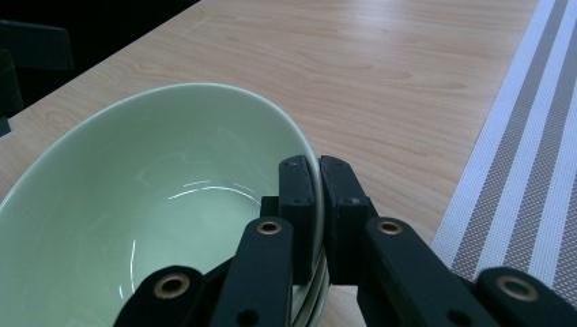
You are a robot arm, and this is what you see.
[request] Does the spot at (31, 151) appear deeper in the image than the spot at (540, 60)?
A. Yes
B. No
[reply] A.
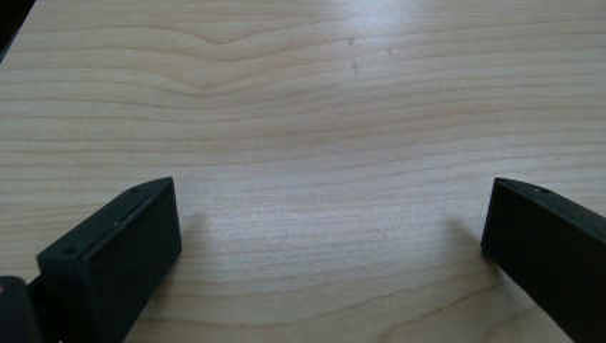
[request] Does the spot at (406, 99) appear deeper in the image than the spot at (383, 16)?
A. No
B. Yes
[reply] A.
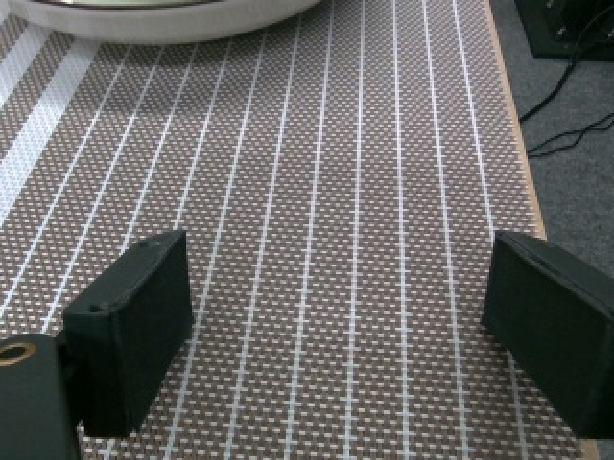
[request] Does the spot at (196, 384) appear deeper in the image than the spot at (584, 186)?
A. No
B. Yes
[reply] A.
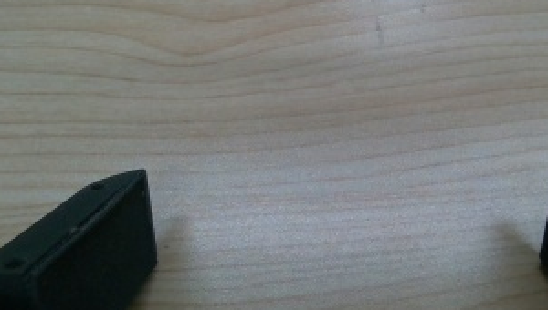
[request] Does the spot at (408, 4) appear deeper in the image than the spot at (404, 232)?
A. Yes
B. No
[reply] A.
